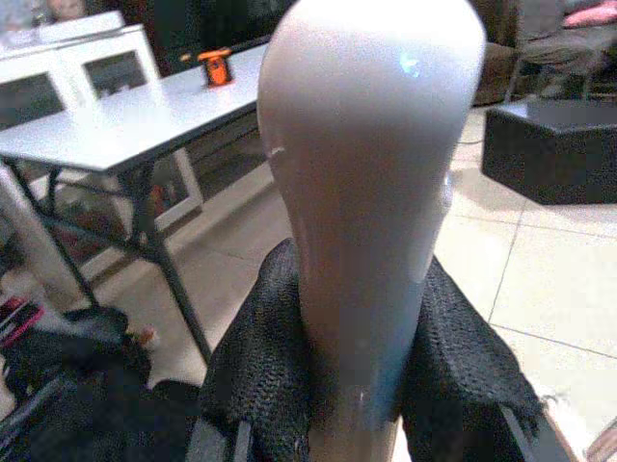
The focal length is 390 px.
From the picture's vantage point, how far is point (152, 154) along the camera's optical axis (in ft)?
2.107

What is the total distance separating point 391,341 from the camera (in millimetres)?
60

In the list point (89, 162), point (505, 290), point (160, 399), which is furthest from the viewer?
point (505, 290)

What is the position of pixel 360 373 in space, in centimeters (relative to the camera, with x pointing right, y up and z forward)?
(0.7, -2.2, 6.2)

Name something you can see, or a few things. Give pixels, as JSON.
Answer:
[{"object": "broom handle", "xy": [367, 222]}, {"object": "black box", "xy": [550, 145]}]

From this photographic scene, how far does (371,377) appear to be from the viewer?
6.2cm

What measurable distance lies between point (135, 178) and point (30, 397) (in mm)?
509

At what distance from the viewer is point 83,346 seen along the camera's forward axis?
874mm

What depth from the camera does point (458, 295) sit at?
0.237 ft

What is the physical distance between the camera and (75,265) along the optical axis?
45.12 inches

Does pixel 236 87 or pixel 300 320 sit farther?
pixel 236 87

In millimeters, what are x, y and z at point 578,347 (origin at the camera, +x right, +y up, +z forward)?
(631, -269, 928)

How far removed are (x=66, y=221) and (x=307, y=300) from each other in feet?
3.546

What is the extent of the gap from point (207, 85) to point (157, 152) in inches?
18.86

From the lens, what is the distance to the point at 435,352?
0.203 feet

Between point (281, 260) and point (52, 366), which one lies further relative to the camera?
point (52, 366)

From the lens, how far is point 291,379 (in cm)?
5.9
